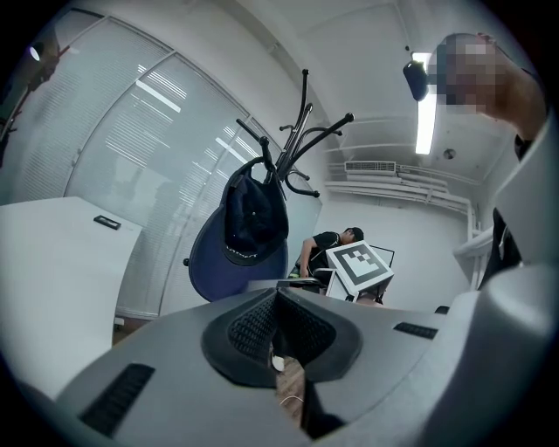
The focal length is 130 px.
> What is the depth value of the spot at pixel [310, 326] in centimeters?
around 7 centimeters
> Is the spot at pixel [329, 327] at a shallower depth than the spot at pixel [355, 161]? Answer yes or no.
yes
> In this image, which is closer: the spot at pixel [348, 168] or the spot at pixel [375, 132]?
the spot at pixel [375, 132]
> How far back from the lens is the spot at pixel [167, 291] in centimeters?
around 87 centimeters
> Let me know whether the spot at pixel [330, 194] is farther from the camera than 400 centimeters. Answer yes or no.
no
